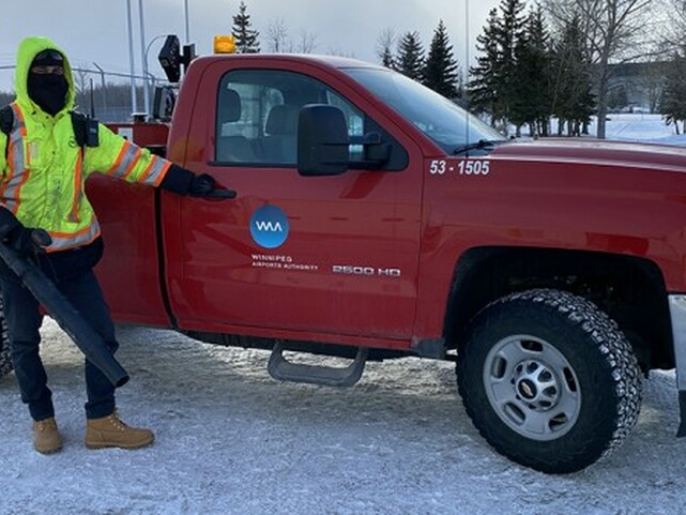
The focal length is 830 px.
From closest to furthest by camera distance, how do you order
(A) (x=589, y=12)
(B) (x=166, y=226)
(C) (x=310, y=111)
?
(C) (x=310, y=111) < (B) (x=166, y=226) < (A) (x=589, y=12)

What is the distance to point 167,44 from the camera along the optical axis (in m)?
6.14

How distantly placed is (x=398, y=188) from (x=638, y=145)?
1.29 m

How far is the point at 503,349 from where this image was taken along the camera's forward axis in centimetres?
373

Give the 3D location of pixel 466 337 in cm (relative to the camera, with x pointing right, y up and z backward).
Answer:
(56, -37, -384)

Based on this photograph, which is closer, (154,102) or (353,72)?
(353,72)

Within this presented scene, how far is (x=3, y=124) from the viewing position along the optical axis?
144 inches

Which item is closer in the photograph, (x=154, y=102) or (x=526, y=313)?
(x=526, y=313)

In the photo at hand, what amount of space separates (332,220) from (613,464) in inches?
66.2

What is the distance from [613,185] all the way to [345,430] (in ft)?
5.77

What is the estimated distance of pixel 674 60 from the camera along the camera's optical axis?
44.5m

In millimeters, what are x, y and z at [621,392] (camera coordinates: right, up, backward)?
(1137, -553, -3505)

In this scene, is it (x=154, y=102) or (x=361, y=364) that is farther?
(x=154, y=102)

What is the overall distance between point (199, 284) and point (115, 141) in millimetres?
817

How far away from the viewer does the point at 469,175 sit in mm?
3649

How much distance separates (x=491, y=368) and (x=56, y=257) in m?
2.06

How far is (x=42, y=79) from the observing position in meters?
3.68

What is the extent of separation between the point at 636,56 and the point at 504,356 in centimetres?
4263

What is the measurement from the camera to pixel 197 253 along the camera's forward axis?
4.13 metres

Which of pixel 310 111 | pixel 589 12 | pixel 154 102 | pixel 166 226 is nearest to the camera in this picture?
pixel 310 111

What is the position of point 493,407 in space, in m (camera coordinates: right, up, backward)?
(0.67, -0.67, -3.77)

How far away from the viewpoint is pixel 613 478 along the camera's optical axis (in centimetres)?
371

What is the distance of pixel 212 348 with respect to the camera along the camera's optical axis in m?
5.72
